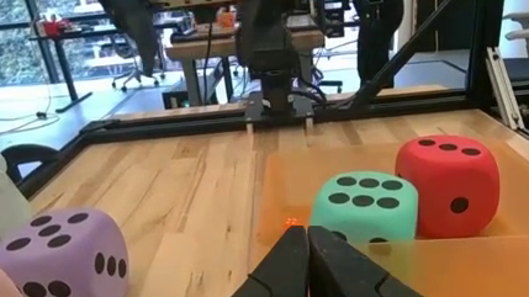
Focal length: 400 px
Operator: Does the teal die at column 365, row 205 span less than 0.1 m in width?
a: No b: Yes
Robot: b
Operator: in this photo, which way does the purple die at column 62, row 258 have to slide to end up at the teal die at column 365, row 205: right or left?
a: right b: left
Robot: a
Operator: Moving the teal die at column 365, row 205 toward the purple die at column 62, row 258: up or down, as seen in the picture?
a: down b: up
Robot: a
Operator: From the purple die at column 62, row 258 to the red die at column 445, row 163: what is the 3D move in camera-relative left/right, up/down and forward/back?
a: right: 0.310 m; up: 0.070 m; forward: 0.068 m b: right: 0.310 m; down: 0.070 m; forward: 0.068 m c: left: 0.310 m; up: 0.070 m; forward: 0.068 m d: left: 0.310 m; down: 0.070 m; forward: 0.068 m
Robot: a
